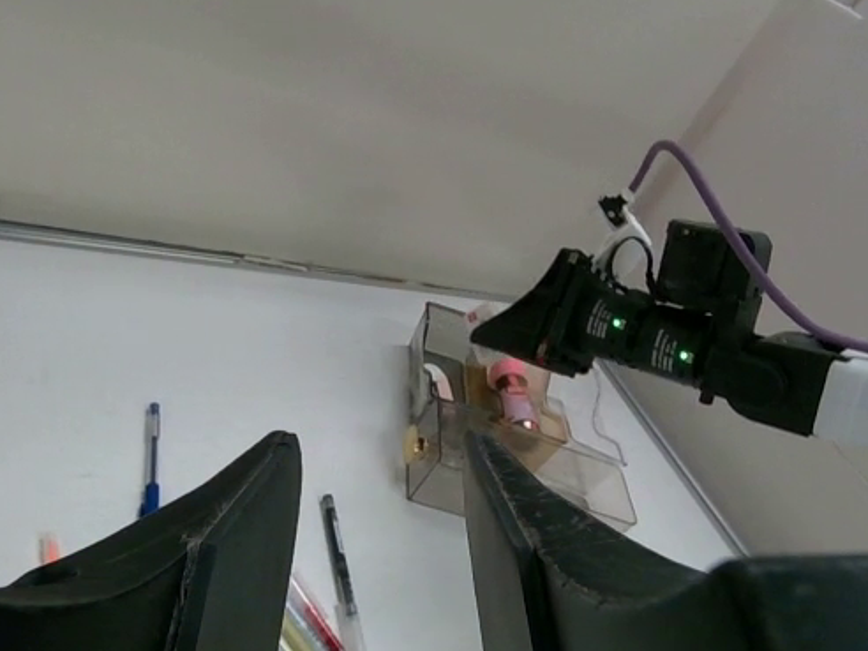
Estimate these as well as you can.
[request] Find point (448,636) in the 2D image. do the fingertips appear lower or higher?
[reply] In the 2D image, the fingertips appear higher than point (448,636).
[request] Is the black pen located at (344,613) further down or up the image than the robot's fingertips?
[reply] In the image, the black pen located at (344,613) appears further down.
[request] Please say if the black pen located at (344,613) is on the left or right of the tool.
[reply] Confirmed: left.
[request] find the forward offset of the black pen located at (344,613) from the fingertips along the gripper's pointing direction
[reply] The black pen located at (344,613): 10.3 centimeters.
